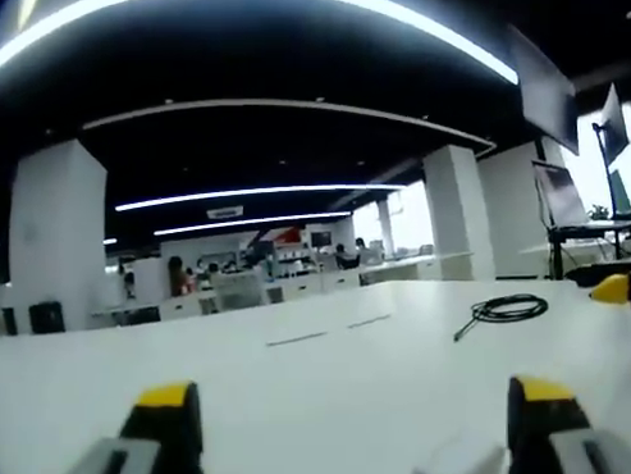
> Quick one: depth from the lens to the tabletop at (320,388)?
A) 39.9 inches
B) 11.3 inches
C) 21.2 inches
B)
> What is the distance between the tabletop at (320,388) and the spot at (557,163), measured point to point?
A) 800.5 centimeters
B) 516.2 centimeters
B)
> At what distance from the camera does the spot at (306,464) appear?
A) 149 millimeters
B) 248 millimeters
A)
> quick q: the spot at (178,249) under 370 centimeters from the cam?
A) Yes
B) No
B)
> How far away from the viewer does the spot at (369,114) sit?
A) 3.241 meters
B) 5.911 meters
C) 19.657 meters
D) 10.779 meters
A)
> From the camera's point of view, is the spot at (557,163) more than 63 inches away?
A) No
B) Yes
B)
